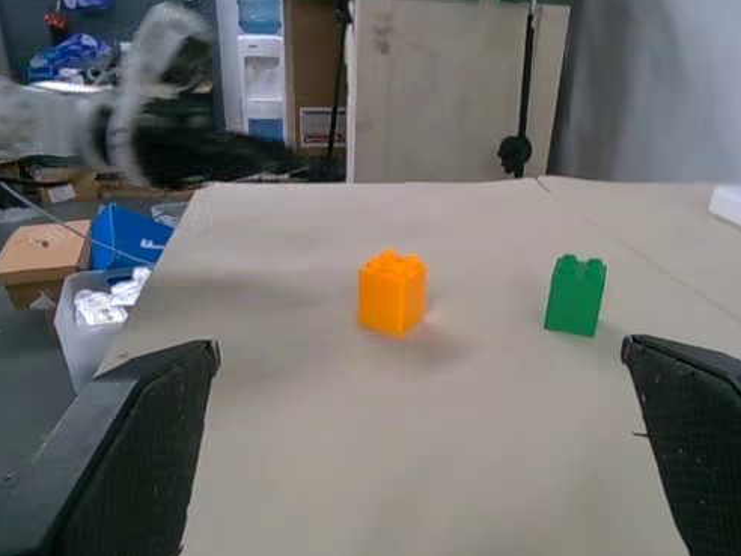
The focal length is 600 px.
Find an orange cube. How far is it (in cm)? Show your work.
Position in the image: (390, 279)
Endpoints: (392, 250), (392, 333)
Size in pixels = 333 − 250 = 83 px
Actual size ≈ 5.0 cm
Depth = focal length × actual size ÷ size in pixels = 600 × 5.0 ÷ 83 = 36.1 cm
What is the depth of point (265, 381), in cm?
30.7
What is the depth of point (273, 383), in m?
0.306
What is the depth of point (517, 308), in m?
0.397
